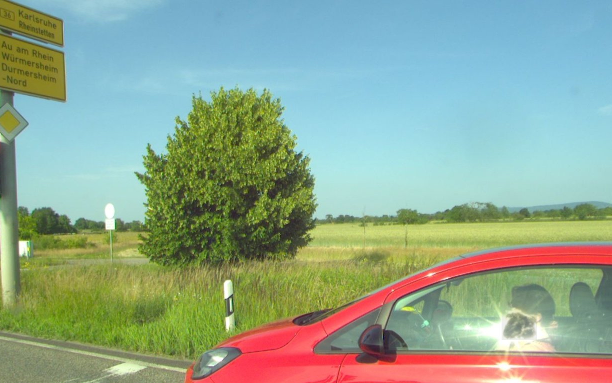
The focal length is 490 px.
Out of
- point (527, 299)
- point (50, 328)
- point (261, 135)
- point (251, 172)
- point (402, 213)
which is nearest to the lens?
point (527, 299)

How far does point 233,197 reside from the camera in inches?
672

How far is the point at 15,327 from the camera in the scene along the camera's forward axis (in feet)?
25.3

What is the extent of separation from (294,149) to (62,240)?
183 feet

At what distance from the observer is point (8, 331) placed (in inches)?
298

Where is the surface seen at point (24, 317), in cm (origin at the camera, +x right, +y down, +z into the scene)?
(-521, 222, 852)

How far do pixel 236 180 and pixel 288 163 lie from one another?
227 centimetres

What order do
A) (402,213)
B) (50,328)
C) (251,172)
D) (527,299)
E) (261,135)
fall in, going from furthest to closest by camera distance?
(402,213), (261,135), (251,172), (50,328), (527,299)

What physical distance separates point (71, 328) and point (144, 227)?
35.4 ft

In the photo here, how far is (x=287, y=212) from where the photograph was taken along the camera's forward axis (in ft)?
57.7

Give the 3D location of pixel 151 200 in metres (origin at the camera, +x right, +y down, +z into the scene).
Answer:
(-6.17, 0.34, 19.14)

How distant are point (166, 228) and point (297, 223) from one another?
502 centimetres

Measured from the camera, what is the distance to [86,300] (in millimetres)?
8614

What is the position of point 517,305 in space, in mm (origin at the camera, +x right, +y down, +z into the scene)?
(1074, 564, 2572)

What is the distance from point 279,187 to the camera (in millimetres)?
18682

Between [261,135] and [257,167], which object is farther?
[261,135]

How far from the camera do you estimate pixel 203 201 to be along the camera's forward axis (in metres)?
17.3

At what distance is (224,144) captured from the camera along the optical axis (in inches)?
674

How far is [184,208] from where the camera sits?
690 inches

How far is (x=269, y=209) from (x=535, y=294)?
15.1 meters

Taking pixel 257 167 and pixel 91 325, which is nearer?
pixel 91 325

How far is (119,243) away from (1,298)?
2268 inches
